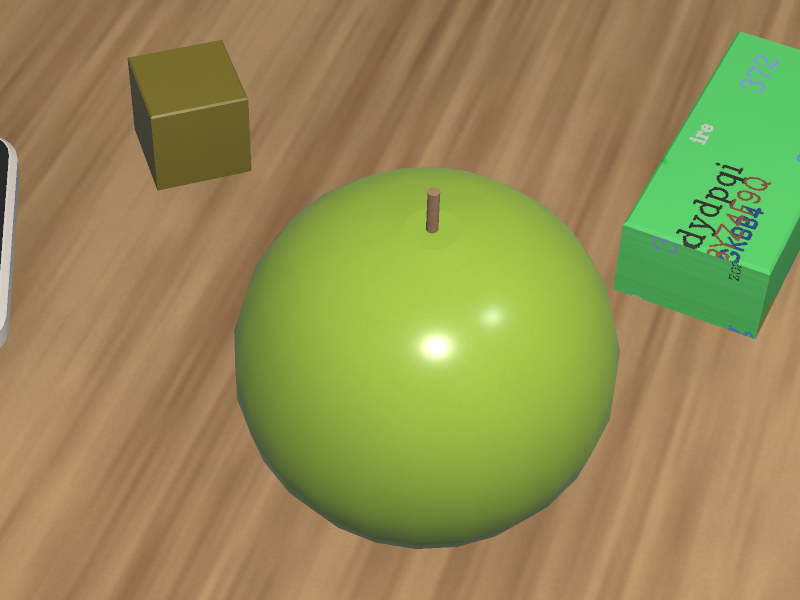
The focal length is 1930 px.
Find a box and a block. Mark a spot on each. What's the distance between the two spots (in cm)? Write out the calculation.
Box: pixel (724, 196), depth ~ 47.2 cm
Block: pixel (190, 114), depth ~ 48.8 cm
Difference in the image plane ~ 13.4 cm
Depth difference = 48.8 - 47.2 = 1.6 cm
Total distance = sqrt(difference in the image plane**2 + depth difference**2) = sqrt(13.4**2 + 1.6**2) = 13.5 cm
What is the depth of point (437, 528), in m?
0.392
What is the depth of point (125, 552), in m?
0.423
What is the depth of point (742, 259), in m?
0.457
